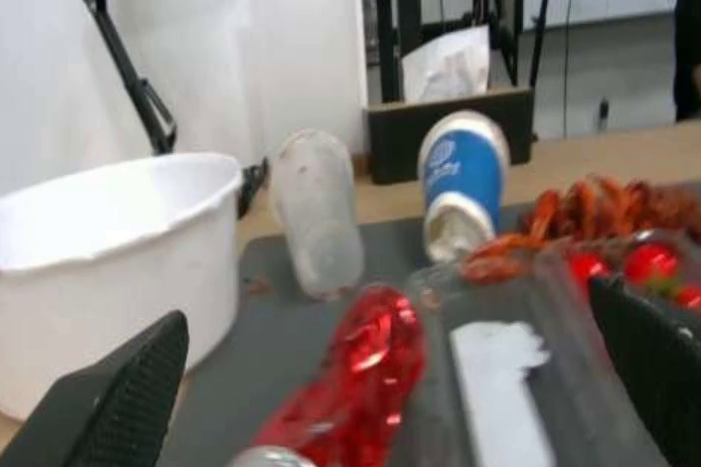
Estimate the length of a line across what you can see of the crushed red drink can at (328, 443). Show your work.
Actual size ≈ 5.8 cm
Edges: (267, 421), (384, 463)
Size in pixels = √((384 − 267)² + (463 − 421)²) = 124 px
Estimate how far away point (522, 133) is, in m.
0.656
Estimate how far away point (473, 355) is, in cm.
32.1
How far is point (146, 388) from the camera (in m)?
0.097
